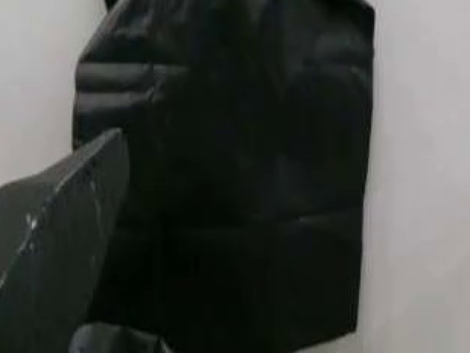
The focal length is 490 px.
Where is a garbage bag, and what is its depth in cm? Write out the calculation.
Pixel: (228, 57)
Edge pixels: (78, 64), (371, 85)
Size in the image = √((371 - 78)² + (85 - 64)²) = 294 px
Actual size ≈ 29.4 cm
Depth = focal length · actual size / size in the image = 490 · 29.4 / 294 = 49.0 cm
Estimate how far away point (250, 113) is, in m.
0.493
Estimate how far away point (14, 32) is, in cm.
53.7
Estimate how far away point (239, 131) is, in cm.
49.6
